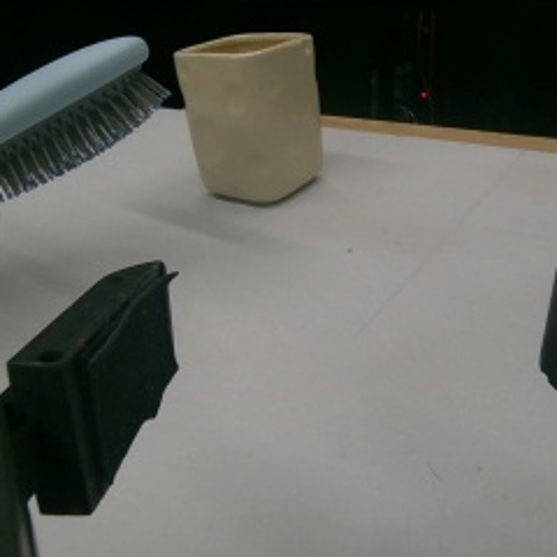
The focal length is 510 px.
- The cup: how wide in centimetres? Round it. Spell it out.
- ten centimetres
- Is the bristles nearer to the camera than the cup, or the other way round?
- the bristles
